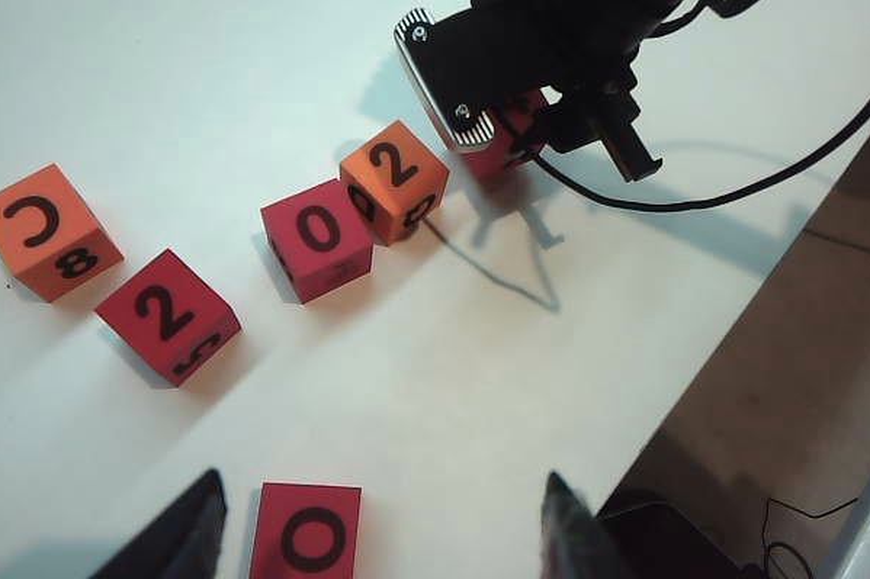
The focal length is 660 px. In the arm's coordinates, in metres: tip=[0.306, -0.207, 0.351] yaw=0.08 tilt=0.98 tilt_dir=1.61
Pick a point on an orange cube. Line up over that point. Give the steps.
Orange cube: at (54, 245)
Spot straight below the gripper: (384, 551)
Error right in the picture ≈ -0.193 m
Error up in the picture ≈ 0.147 m
Picture right, in the arm's axes = (cos(yaw), sin(yaw)) = (cos(0.08), sin(0.08)) = (0.997, 0.080)
Picture up, in the arm's axes = (-sin(yaw), cos(yaw)) = (-0.080, 0.997)
Move = error right · picture right + error up · picture up = -0.193 · (0.997, 0.080) + 0.147 · (-0.080, 0.997) = (-0.204, 0.131) m
Goal = tip + move = (0.306, -0.207) + (-0.204, 0.131) = (0.102, -0.076) m
Distance to move = √((-0.204)² + 0.131²) = 0.242 m
Lined up before the move (within 0.02 m)? 0.242 ≥ 0.02, so no
